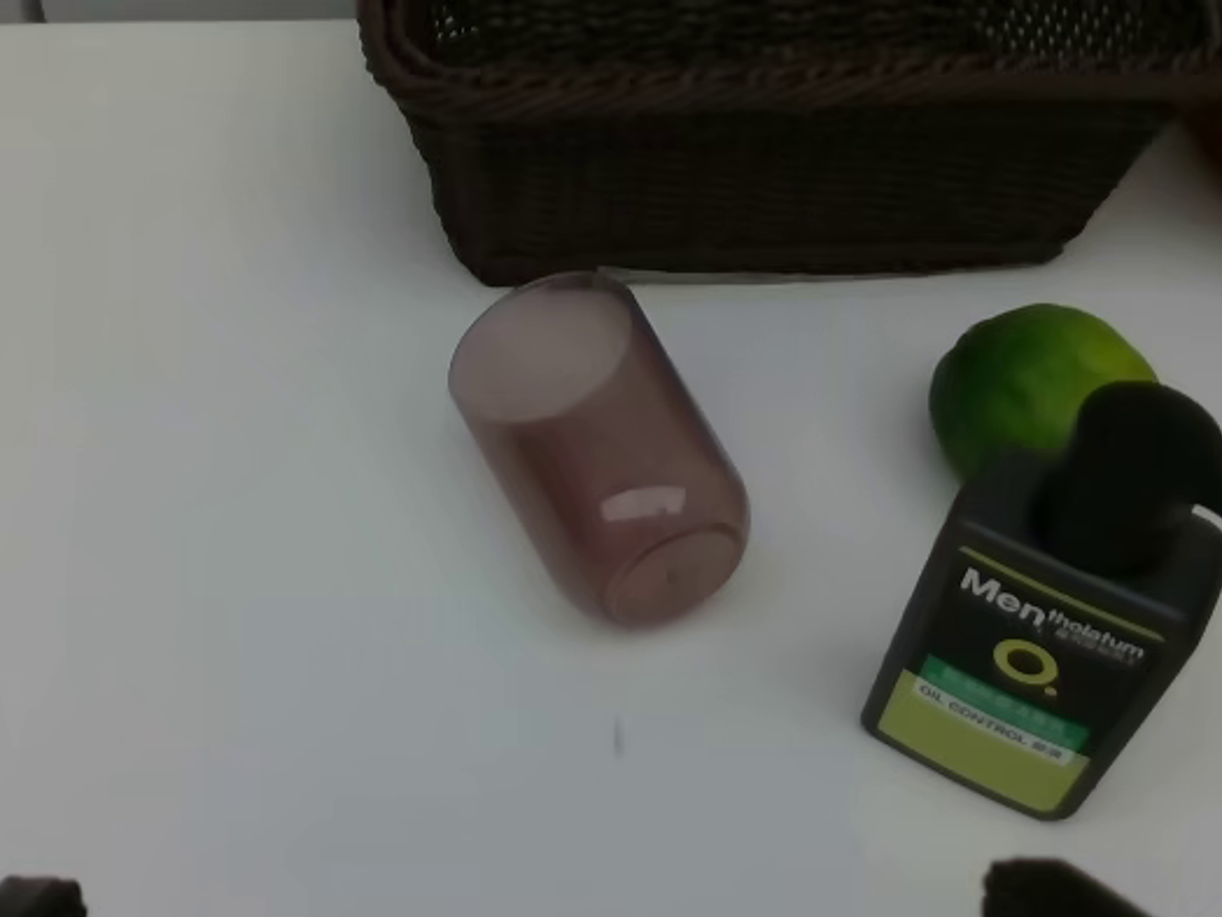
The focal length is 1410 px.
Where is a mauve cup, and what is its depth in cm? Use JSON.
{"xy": [600, 479], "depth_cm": 40.5}
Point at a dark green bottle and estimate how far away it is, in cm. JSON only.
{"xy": [1055, 628], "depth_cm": 34.0}
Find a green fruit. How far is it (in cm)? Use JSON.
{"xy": [1029, 386], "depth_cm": 44.0}
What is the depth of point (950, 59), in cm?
45.1
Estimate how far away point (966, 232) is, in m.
0.515
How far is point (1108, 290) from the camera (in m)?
0.536
